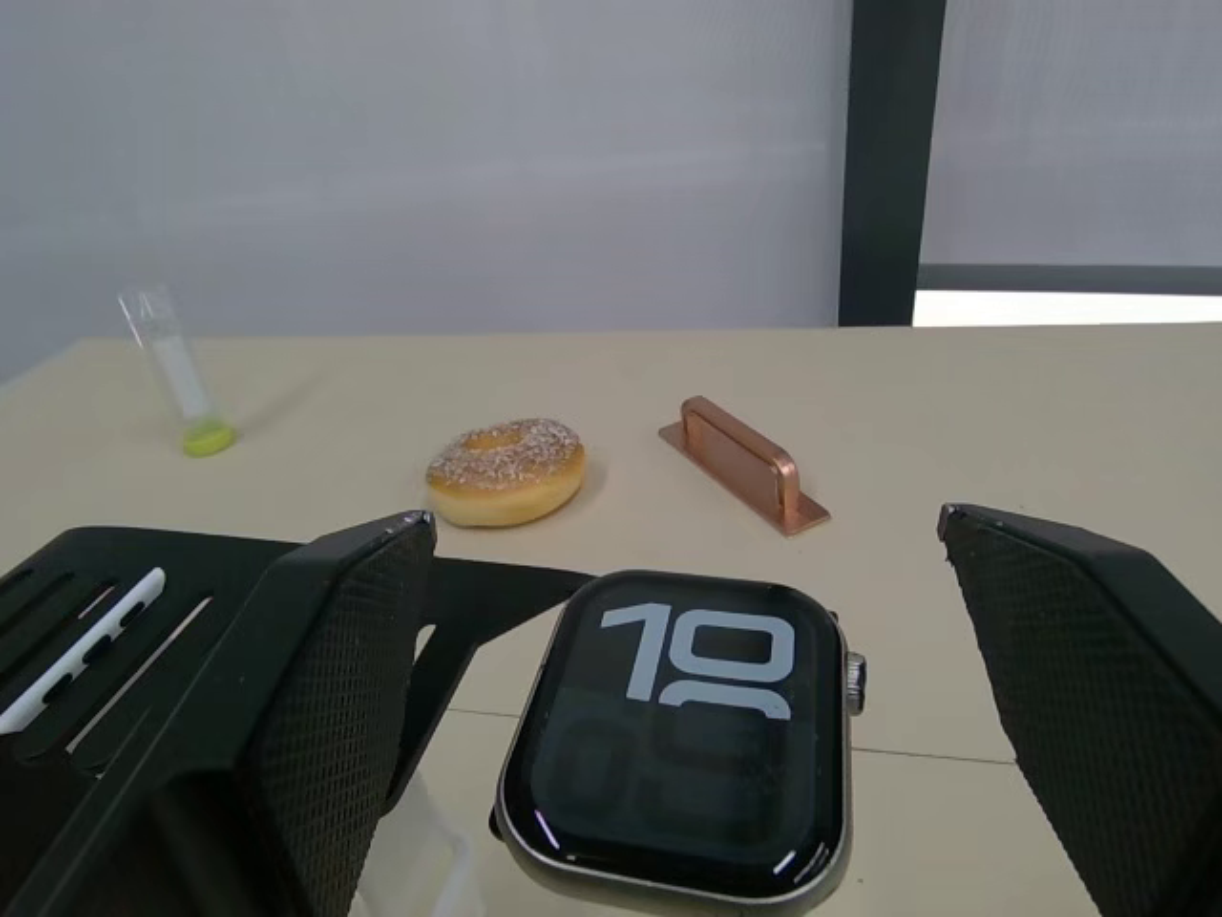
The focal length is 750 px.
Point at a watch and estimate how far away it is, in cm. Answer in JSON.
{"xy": [676, 772], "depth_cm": 8.1}
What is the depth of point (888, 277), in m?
0.731
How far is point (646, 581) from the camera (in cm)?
10.4
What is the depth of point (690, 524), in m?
0.409
